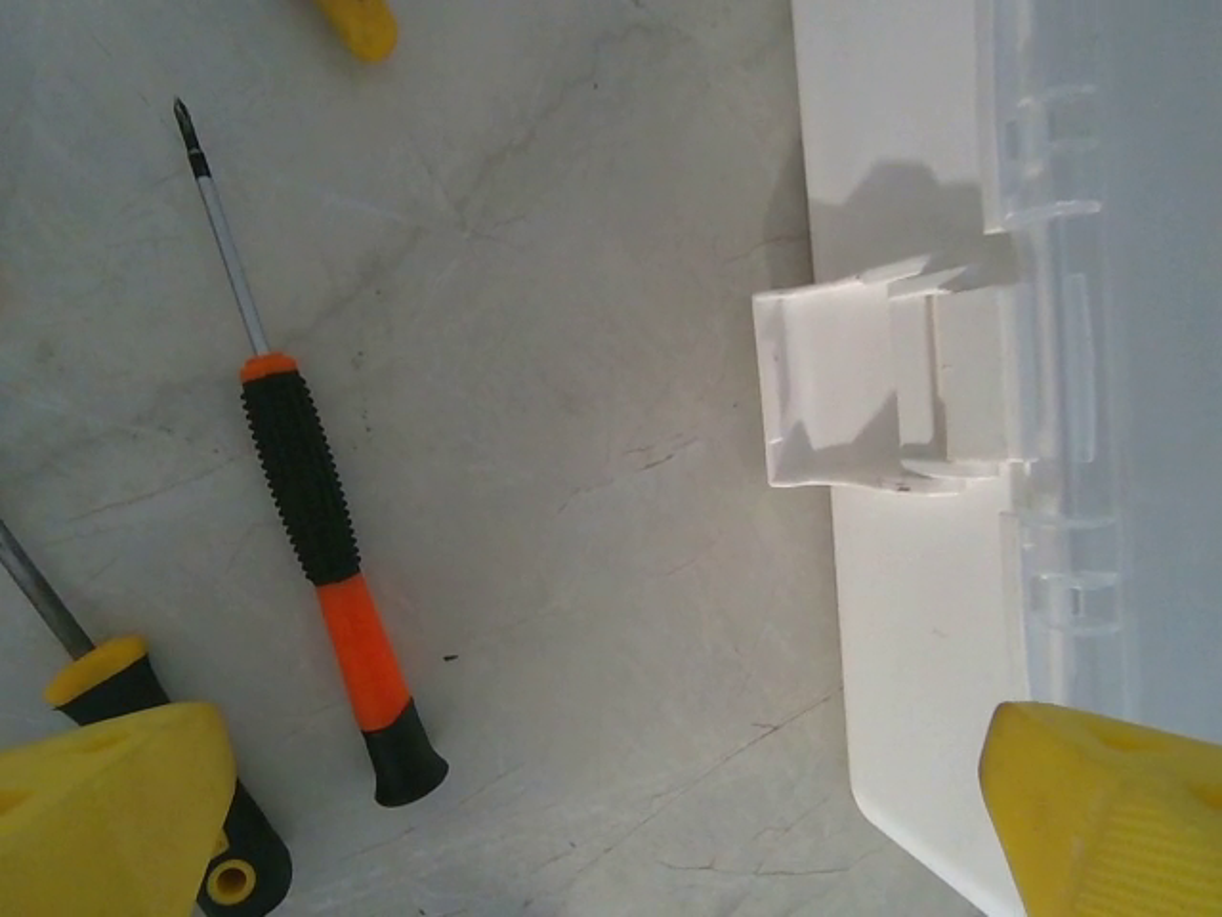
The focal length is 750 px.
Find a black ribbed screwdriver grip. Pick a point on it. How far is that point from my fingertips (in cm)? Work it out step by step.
Where the fingertips would meet: at (606, 745), depth ≈ 9.3 cm
Black ribbed screwdriver grip: at (281, 415), depth ≈ 14.5 cm
Forward = object depth - fingertip depth = 14.5 - 9.3 = 5.2 cm
Right of the fingertips ≈ -6.3 cm
Down from the fingertips ≈ -4.4 cm
Distance = sqrt(forward^2 + right^2 + down^2) = sqrt(5.2^2 + (-6.3)^2 + (-4.4)^2) = 9.3 cm
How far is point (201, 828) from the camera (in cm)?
8.7
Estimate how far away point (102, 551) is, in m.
0.144
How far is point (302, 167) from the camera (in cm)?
15.4
